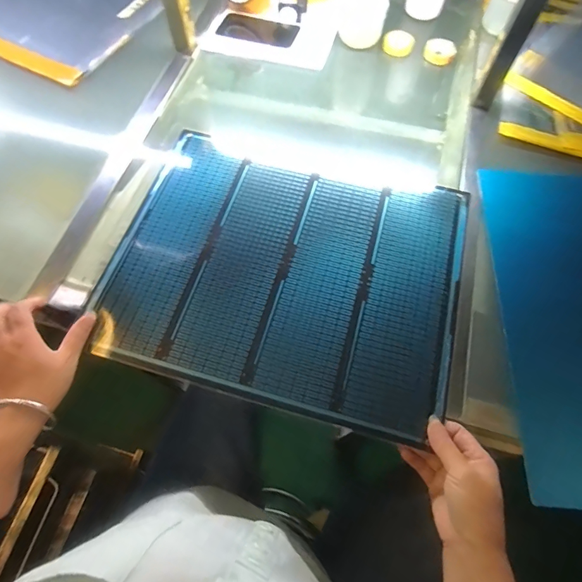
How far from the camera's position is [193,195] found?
54.6 centimetres

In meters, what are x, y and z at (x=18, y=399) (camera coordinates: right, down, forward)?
(-0.271, 0.108, 0.384)

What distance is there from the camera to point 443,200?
21.36 inches

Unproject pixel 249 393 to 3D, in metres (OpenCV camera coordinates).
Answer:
(-0.046, 0.115, 0.431)

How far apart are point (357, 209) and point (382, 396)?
0.835 ft

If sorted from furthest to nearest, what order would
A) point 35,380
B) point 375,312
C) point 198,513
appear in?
point 375,312 → point 35,380 → point 198,513

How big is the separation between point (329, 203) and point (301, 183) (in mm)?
52

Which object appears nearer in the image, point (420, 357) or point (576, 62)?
point (420, 357)

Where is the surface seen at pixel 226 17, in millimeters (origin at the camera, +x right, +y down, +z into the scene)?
(-119, -506, 714)

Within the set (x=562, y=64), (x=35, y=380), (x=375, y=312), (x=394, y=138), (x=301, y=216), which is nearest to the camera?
(x=35, y=380)

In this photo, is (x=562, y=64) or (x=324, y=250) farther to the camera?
(x=562, y=64)

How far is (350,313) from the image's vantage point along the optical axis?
1.539ft

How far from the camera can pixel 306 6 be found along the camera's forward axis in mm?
703

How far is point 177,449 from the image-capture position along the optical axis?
1.972 feet

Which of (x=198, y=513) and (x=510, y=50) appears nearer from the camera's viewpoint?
(x=198, y=513)

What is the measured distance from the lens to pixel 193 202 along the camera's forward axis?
1.774ft

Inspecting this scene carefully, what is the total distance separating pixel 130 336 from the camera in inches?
18.08

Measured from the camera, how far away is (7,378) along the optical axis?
0.395 metres

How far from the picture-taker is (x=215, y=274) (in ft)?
1.617

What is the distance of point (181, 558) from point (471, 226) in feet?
1.622

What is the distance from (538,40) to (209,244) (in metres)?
0.680

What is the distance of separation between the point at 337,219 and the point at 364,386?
228 millimetres

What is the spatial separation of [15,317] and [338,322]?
364mm
